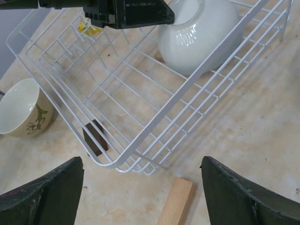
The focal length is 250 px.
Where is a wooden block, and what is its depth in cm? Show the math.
Pixel: (173, 210)
Edges: (163, 206), (187, 215)
Size in pixels = sqrt((187 - 163)**2 + (215 - 206)**2) = 26 px
Actual size ~ 2.9 cm
Distance = focal length * actual size / size in pixels = 250 * 2.9 / 26 = 27.9 cm
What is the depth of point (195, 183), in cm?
30.6
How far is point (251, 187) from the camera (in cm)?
9.8
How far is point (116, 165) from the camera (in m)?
0.235
